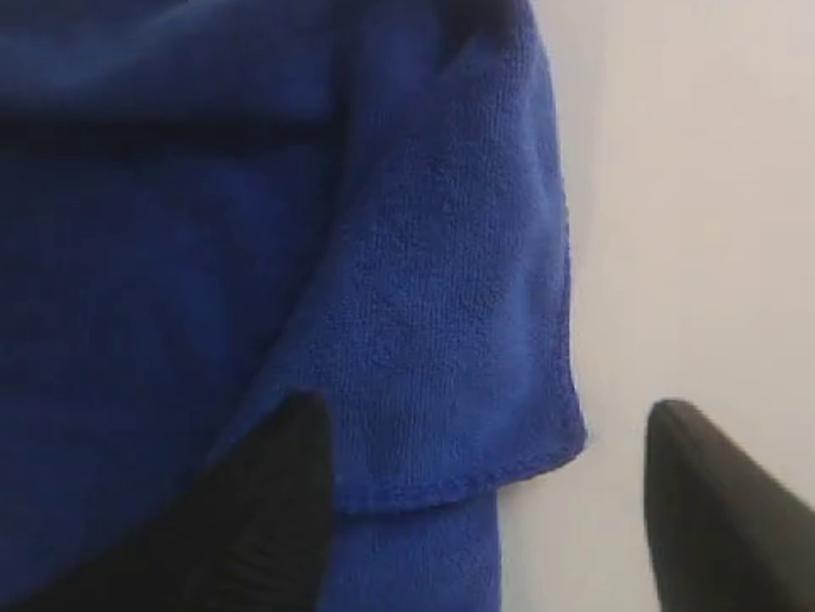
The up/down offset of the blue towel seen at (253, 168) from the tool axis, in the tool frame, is 1.5 centimetres up.
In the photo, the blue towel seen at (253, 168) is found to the left of the gripper.
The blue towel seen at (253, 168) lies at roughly 21.1 centimetres from the camera.
